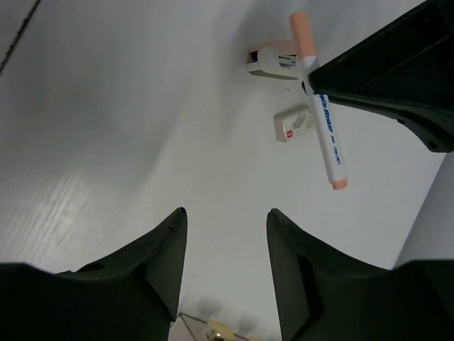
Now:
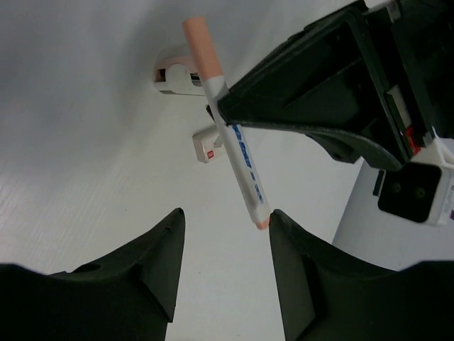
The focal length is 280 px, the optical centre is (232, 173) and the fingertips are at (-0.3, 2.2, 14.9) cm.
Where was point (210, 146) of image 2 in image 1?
[290, 126]
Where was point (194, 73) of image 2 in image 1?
[283, 55]
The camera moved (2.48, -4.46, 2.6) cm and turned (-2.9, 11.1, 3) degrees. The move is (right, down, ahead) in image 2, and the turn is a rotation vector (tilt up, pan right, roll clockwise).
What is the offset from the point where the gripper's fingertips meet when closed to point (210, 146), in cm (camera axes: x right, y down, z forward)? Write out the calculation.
Same point in image 1: (290, 126)
Lens distortion: small
With the camera's turn undone = (290, 126) rotated by (2.9, -11.1, -3) degrees = (232, 111)
Disparity in y = 111 − 146 = -35 px
Pixels from centre = 111 − 173 = -62 px
Depth = (focal length × move down − pixels from centre × move ahead) ÷ disparity = (280 × (-4.46) − (-62) × 2.6) ÷ (-35) = (-1248.8 − (-161.2)) ÷ (-35) = -1087.6 ÷ (-35) = 31.1 cm
Right of the camera = (x − centre x) × depth ÷ focal length = (210 − 232) × 31.1 ÷ 280 = -2.4 cm
Down from the camera = (y − centre y) × depth ÷ focal length = (146 − 173) × 31.1 ÷ 280 = -3.0 cm
Offset = (right, down, depth) − fingertips = (-2.4, -3.0, 31.1) − (-0.3, 2.2, 14.9) = (-2.1, -5.2, 16.2) cm
Between the fingers? no
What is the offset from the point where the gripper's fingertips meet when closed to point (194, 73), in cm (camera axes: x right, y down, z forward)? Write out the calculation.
Same point in image 1: (283, 55)
Lens distortion: small
With the camera's turn undone = (283, 55) rotated by (2.9, -11.1, -3) degrees = (222, 39)
Disparity in y = 39 − 73 = -34 px
Pixels from centre = 39 − 173 = -134 px
Depth = (focal length × move down − pixels from centre × move ahead) ÷ disparity = (280 × (-4.46) − (-134) × 2.6) ÷ (-34) = (-1248.8 − (-348.4)) ÷ (-34) = -900.4 ÷ (-34) = 26.5 cm
Right of the camera = (x − centre x) × depth ÷ focal length = (194 − 232) × 26.5 ÷ 280 = -3.6 cm
Down from the camera = (y − centre y) × depth ÷ focal length = (73 − 173) × 26.5 ÷ 280 = -9.5 cm
Offset = (right, down, depth) − fingertips = (-3.6, -9.5, 26.5) − (-0.3, 2.2, 14.9) = (-3.3, -11.7, 11.6) cm
Between the fingers? no
